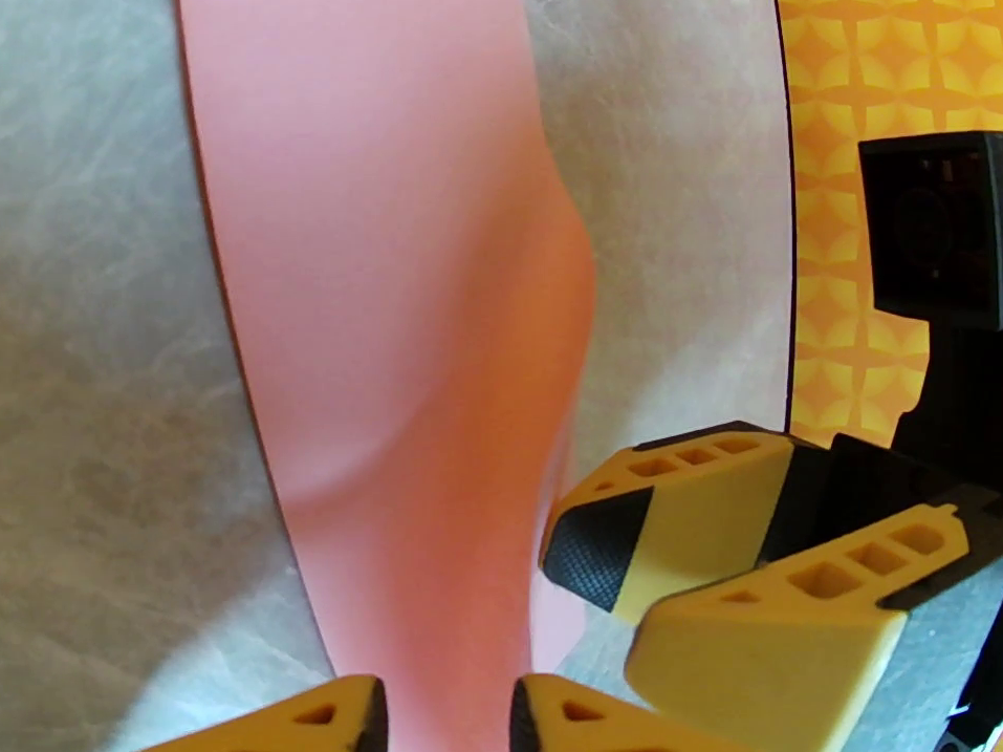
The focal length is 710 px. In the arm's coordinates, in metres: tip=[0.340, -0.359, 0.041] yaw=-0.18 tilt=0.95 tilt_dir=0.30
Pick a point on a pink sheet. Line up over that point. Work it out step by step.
Pink sheet: pixel (405, 257)
Where the gripper would land: (262, 610)
Offset right in the picture ≈ 0.034 m
Offset up in the picture ≈ 0.058 m
Picture right, in the arm's axes = (cos(yaw), sin(yaw)) = (cos(-0.18), sin(-0.18)) = (0.984, -0.179)
Picture up, in the arm's axes = (-sin(yaw), cos(yaw)) = (0.179, 0.984)
Move = offset right × picture right + offset up × picture up = 0.034 × (0.984, -0.179) + 0.058 × (0.179, 0.984) = (0.044, 0.051) m
Target = tip + move = (0.340, -0.359) + (0.044, 0.051) = (0.384, -0.308) m
Distance to move = √(0.044² + 0.051²) = 0.067 m
Lined up to begin with (within 0.02 m)? 0.067 ≥ 0.02, so no
